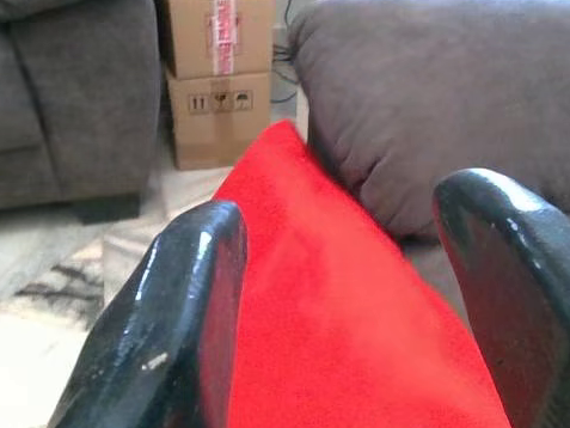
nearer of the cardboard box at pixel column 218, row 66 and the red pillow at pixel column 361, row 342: The red pillow
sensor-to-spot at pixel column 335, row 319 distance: 275 millimetres
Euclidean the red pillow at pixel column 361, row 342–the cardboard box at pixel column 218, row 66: 938 millimetres
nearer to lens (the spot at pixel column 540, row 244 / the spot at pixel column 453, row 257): The spot at pixel column 540, row 244
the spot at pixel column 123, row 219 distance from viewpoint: 1045 millimetres
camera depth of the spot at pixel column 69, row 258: 948 millimetres
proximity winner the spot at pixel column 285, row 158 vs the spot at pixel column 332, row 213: The spot at pixel column 332, row 213
